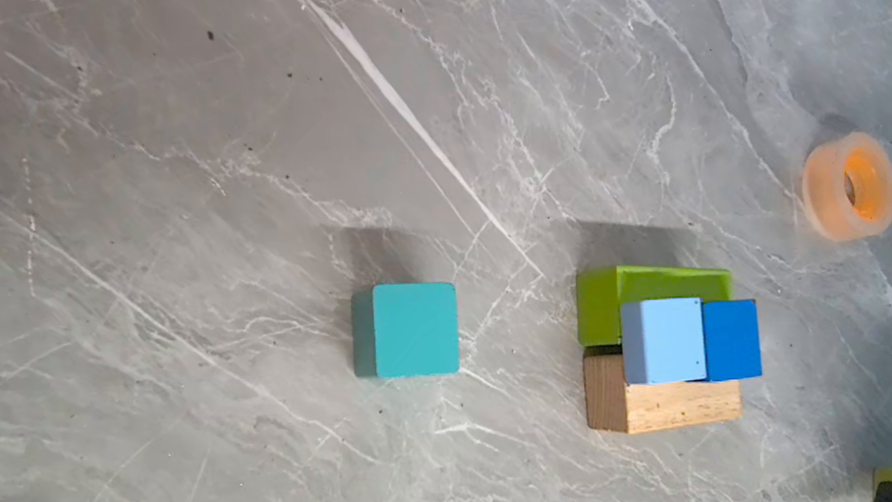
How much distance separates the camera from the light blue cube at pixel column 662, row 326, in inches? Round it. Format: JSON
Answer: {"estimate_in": 10}
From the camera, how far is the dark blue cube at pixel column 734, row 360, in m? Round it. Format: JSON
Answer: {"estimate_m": 0.26}
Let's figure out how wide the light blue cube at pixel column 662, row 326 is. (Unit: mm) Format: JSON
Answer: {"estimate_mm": 33}
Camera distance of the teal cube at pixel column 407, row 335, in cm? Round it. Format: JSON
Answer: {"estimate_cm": 22}
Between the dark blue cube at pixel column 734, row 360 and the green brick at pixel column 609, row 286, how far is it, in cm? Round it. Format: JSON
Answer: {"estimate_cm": 6}
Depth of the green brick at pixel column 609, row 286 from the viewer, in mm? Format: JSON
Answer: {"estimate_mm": 266}
